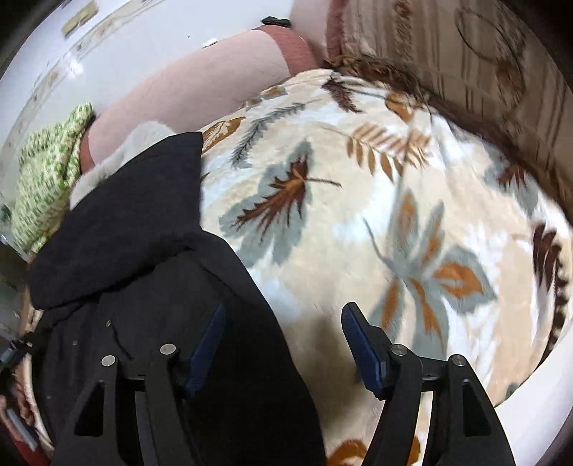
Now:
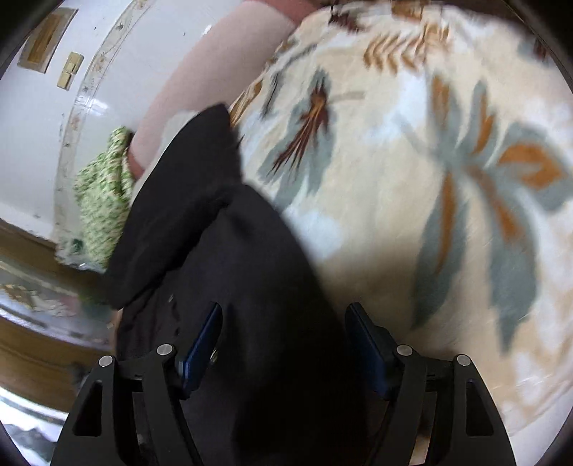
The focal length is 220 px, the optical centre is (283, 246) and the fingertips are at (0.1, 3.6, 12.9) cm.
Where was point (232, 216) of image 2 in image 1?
[197, 262]
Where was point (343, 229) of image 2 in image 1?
[301, 306]
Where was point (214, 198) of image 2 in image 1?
[181, 239]
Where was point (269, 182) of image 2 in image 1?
[231, 236]
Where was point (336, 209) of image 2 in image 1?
[298, 286]
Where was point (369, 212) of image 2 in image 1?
[327, 297]
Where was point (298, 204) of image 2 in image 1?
[261, 269]
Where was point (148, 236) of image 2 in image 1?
[97, 252]
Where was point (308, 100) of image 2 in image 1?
[286, 168]
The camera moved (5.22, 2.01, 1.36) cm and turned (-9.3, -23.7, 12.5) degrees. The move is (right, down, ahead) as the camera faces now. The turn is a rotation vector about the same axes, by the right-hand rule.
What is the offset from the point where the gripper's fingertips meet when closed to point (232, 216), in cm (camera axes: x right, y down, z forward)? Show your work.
In image 1: (197, 262)
Lens distortion: small
With the camera's turn undone = (197, 262) rotated by (9.3, 23.7, -12.5) degrees = (293, 234)
Shift in x = 293 - 232 = 61 px
Pixels from centre = 293 - 283 = 10 px
Depth = (focal length * move right - pixels from centre * move ahead) / shift = (220 * 5.22 - 10 * 1.36) / 61 = (1148.4 - 13.6) / 61 = 1134.8 / 61 = 18.6 cm
Right of the camera ≈ -4.4 cm
Down from the camera ≈ -2.7 cm
Offset = (right, down, depth) - fingertips = (-4.4, -2.7, 18.6) - (0.1, 3.6, 12.9) = (-4.5, -6.3, 5.7) cm
If I closed now, would that point be between the fingertips? no
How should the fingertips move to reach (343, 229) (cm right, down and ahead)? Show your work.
In image 1: (301, 306)
Lens distortion: small
With the camera's turn undone = (301, 306) rotated by (9.3, 23.7, -12.5) degrees = (410, 258)
Shift in x = 410 - 343 = 67 px
Pixels from centre = 410 - 283 = 127 px
Depth = (focal length * move right - pixels from centre * move ahead) / shift = (220 * 5.22 - 127 * 1.36) / 67 = (1148.4 - 172.72) / 67 = 975.68 / 67 = 14.6 cm
Right of the camera ≈ 4.2 cm
Down from the camera ≈ -1.1 cm
Offset = (right, down, depth) - fingertips = (4.2, -1.1, 14.6) - (0.1, 3.6, 12.9) = (4.1, -4.7, 1.7) cm
If I closed now, would that point be between the fingertips? no
